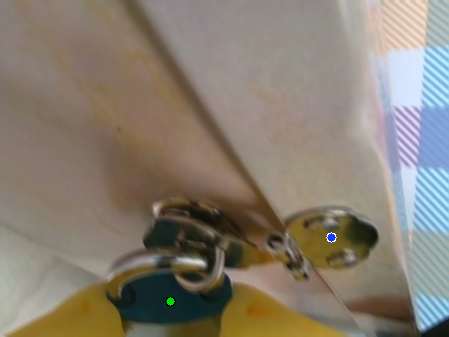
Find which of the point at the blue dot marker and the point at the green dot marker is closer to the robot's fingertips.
The point at the green dot marker.
